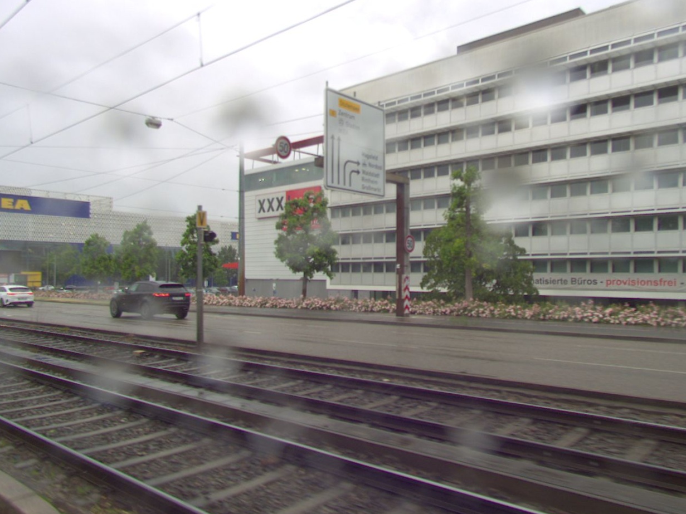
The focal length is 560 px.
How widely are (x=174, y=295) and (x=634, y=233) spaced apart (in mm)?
39355

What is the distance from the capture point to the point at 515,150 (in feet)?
173

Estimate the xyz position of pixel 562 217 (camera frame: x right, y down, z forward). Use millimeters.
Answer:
(20113, -3545, 50876)

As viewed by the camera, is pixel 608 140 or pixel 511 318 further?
pixel 608 140

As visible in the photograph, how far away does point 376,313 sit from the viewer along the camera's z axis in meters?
27.0

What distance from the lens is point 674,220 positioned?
44721 millimetres

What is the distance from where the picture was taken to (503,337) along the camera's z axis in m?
16.5

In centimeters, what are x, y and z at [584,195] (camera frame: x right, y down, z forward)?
(2172, -537, 4980)

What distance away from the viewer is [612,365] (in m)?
10.5

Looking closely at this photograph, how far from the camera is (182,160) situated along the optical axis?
1322 cm

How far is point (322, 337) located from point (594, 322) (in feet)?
33.9

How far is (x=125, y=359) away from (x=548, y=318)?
50.4ft

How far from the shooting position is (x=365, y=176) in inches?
833

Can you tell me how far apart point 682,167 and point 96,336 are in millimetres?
43849

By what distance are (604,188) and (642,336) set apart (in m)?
36.2

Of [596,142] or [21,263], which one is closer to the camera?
[596,142]

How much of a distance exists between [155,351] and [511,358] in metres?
7.88

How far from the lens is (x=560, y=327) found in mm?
18396

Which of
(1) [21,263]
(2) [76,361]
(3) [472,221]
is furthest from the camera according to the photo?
(1) [21,263]

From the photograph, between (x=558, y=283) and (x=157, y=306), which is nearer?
(x=157, y=306)

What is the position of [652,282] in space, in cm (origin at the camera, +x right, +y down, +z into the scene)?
(2558, 205, 4564)

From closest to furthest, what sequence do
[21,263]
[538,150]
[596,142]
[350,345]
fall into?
[350,345] → [596,142] → [538,150] → [21,263]

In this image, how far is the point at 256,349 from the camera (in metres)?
13.6
